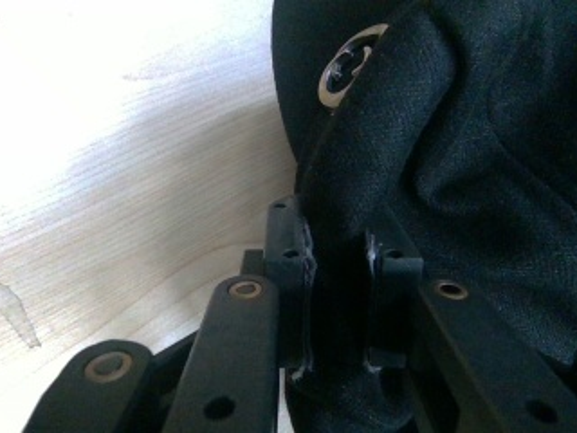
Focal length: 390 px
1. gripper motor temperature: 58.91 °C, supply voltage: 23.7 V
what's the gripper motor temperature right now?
58.91 °C
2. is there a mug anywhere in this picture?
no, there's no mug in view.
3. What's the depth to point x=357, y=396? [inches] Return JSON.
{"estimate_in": 3.5}
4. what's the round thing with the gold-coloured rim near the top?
looks like a button
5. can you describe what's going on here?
a black two-finger gripper is holding or closing around a fold of dark fabric. the fabric lies on a pale surface with wood grain, and bright light washes out the upper left.
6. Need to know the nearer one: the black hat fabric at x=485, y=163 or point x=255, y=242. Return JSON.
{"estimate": "black hat fabric at x=485, y=163"}
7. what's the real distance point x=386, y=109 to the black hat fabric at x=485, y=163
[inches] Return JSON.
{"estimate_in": 2.1}
